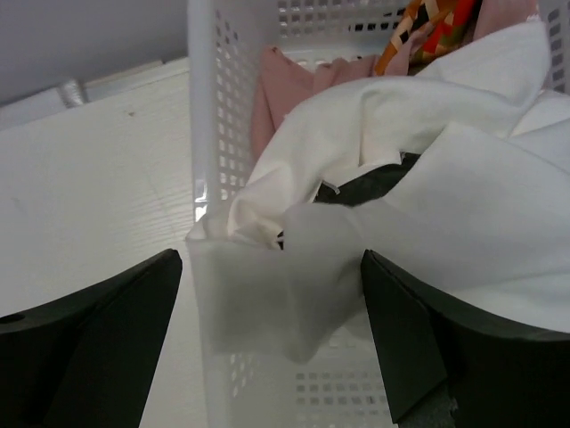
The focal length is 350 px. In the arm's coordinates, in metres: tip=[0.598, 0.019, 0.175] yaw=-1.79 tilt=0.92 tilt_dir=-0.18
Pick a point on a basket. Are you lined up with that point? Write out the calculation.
Basket: pixel (254, 391)
Going straight down, the gripper lands at: (287, 243)
Offset right in the image ≈ -0.020 m
Offset up in the image ≈ -0.100 m
Image right, in the arm's axes = (cos(yaw), sin(yaw)) = (cos(-1.79), sin(-1.79)) = (-0.217, -0.976)
Image up, in the arm's axes = (-sin(yaw), cos(yaw)) = (0.976, -0.217)
Move = offset right * image right + offset up * image up = -0.020 * (-0.217, -0.976) + (-0.100) * (0.976, -0.217) = (-0.093, 0.041) m
Goal = tip + move = (0.598, 0.019) + (-0.093, 0.041) = (0.505, 0.060) m
Length of the move = sqrt((-0.093)^2 + 0.041^2) = 0.102 m
Lined up (within 0.02 m)? 0.102 >= 0.02, so no
